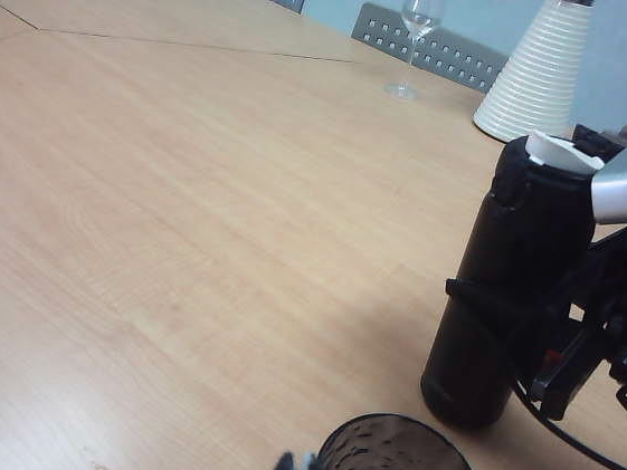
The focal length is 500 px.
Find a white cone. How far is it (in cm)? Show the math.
Location: (529, 97)
Endpoints: (513, 53), (574, 91)
Size in the image = √((574 - 513)² + (91 - 53)²) = 72 px
True size ≈ 12.0 cm
Distance from the camera = focal length × true size / size in the image = 500 × 12.0 / 72 = 83.3 cm
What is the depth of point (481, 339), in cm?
32.0
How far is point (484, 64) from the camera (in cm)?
117.9
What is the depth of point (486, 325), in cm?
30.2
